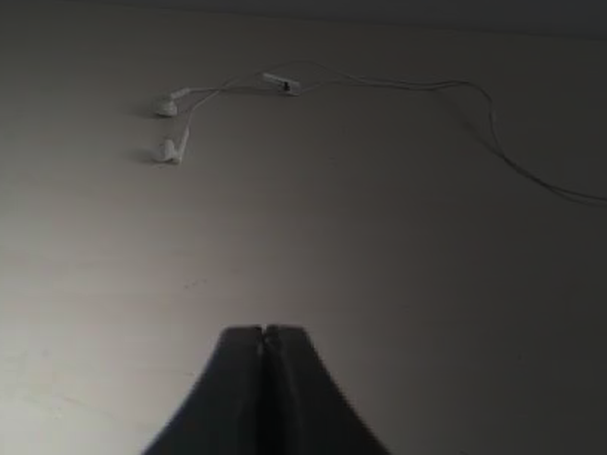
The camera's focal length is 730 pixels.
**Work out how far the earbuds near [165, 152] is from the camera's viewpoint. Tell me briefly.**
The depth is 0.466 metres.

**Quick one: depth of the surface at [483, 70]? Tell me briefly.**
0.613 metres, roughly.

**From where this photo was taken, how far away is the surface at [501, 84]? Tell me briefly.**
Estimated at 0.597 metres.

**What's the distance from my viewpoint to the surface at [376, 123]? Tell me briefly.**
Somewhere near 0.527 metres.

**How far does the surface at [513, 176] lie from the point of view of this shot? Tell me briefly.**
It's about 0.493 metres away.

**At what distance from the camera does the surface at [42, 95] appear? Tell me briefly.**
About 0.506 metres.

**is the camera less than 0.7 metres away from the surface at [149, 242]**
yes

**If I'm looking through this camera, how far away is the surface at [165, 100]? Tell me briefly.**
It's about 0.515 metres away.

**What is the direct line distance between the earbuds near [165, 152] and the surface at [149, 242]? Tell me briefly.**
approx 0.087 metres

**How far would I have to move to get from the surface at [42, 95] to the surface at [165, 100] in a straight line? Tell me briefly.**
Best guess: 0.087 metres.

